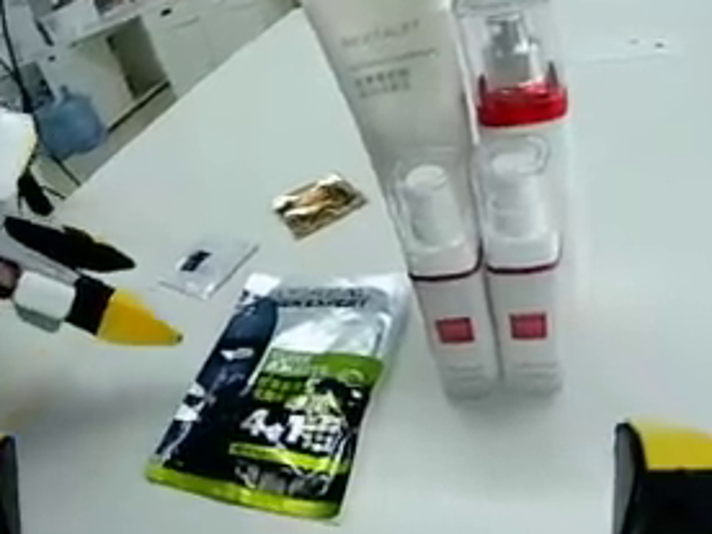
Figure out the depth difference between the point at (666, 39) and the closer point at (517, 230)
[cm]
29.2
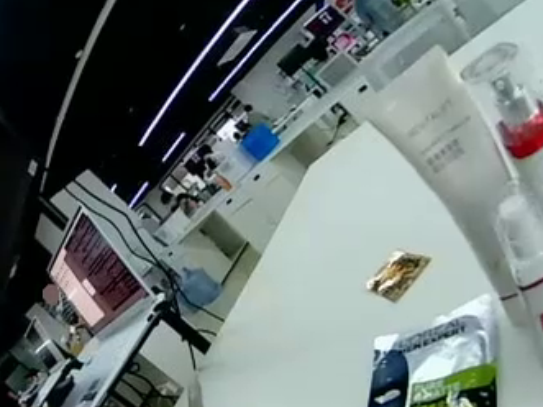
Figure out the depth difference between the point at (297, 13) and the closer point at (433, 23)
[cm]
421.7
